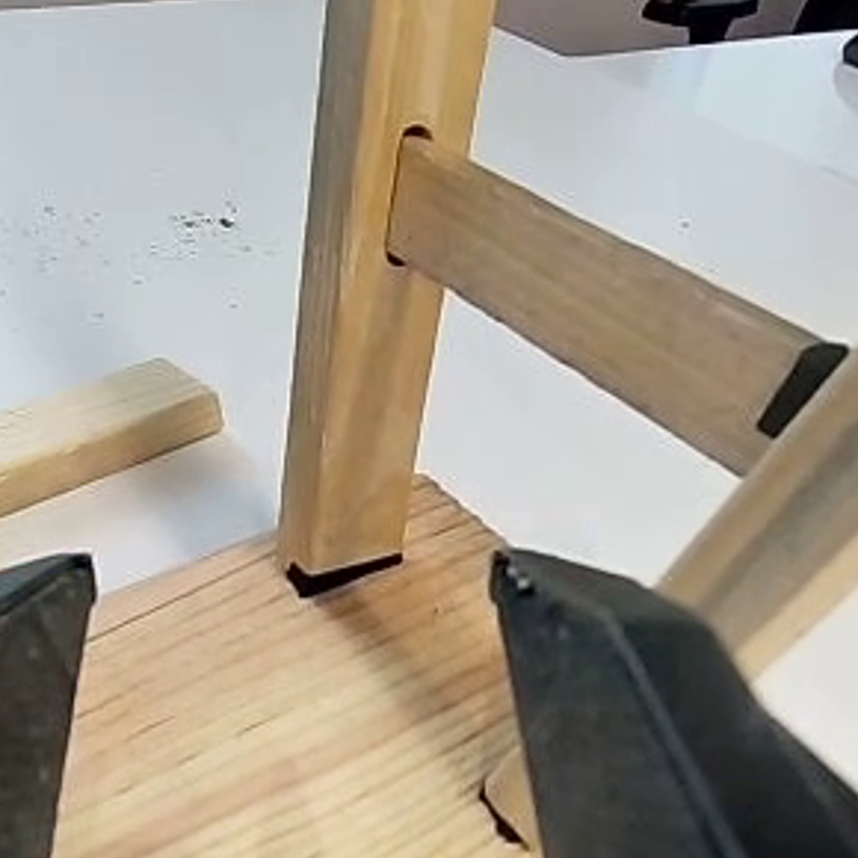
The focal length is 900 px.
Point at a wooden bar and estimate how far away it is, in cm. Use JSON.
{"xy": [652, 332], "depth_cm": 16.1}
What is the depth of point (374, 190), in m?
0.202
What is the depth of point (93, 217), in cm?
46.2
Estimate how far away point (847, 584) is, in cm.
13.1
